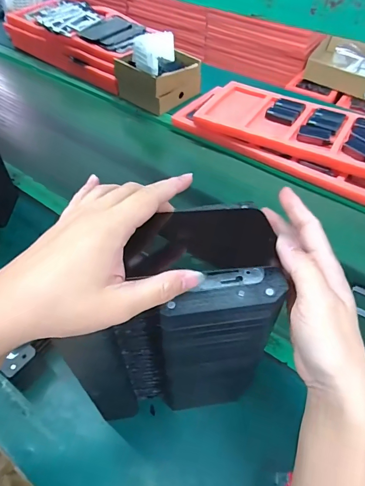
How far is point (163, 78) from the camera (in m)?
0.885
